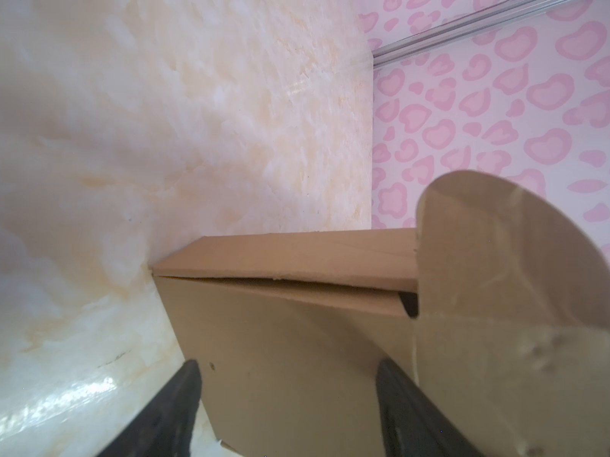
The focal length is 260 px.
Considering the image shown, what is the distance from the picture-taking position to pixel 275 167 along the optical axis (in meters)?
0.287

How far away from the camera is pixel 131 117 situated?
0.149 meters

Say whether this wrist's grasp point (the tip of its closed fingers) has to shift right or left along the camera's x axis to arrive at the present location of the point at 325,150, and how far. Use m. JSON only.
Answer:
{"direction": "right", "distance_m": 0.038}

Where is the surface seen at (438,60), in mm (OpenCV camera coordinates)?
(340, -403, 683)

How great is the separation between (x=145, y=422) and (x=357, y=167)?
55.1 centimetres

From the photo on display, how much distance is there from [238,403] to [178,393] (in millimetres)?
106

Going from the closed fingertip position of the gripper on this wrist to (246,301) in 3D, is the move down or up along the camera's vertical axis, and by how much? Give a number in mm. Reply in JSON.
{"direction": "up", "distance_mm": 18}

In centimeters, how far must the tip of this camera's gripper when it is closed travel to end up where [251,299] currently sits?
3.6

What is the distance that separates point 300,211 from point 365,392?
25.0 centimetres

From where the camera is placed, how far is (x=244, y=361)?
14.1 cm

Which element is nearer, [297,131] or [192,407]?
[192,407]

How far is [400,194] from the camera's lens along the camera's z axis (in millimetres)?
706

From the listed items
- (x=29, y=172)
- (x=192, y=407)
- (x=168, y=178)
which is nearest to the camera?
(x=192, y=407)

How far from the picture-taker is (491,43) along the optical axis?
24.83 inches

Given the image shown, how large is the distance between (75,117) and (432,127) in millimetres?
736

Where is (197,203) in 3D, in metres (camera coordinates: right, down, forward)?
(-0.083, -0.018, 0.191)

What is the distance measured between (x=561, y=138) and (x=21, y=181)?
818 millimetres

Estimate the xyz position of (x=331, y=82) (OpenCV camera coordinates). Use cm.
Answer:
(4.2, -23.1, 43.7)

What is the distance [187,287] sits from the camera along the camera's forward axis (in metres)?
0.144

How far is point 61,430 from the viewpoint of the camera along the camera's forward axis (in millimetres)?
118

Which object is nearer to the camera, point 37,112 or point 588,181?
point 37,112

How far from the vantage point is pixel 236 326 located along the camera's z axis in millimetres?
132

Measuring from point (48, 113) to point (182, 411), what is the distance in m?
0.142

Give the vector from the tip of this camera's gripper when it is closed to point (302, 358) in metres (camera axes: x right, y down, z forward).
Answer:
(0.006, 0.003, 0.020)

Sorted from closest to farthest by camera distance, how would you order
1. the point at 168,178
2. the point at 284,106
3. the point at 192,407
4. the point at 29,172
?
the point at 192,407
the point at 29,172
the point at 168,178
the point at 284,106

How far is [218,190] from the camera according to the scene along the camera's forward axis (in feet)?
0.693

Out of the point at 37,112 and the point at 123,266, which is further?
the point at 123,266
